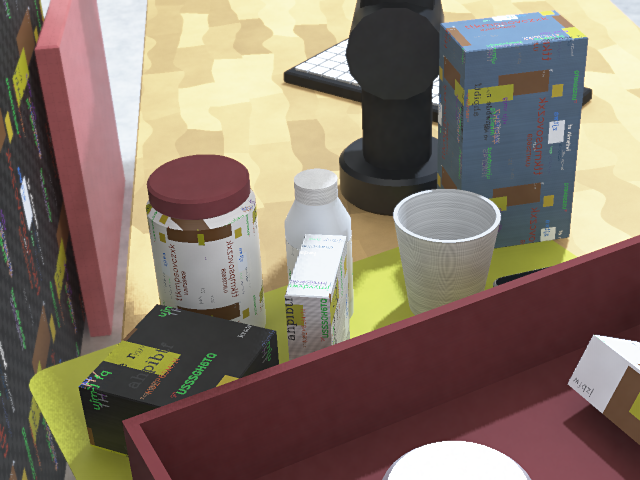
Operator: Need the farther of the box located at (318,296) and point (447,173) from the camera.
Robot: point (447,173)
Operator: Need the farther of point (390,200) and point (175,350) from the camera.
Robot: point (390,200)
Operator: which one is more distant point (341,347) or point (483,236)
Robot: point (483,236)
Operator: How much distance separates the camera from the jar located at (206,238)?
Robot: 679 millimetres
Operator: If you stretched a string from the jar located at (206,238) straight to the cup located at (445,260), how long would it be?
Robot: 164 millimetres
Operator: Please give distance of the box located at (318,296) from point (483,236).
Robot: 137 millimetres
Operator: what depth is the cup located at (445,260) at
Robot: 716 millimetres
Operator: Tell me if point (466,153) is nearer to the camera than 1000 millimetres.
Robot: yes
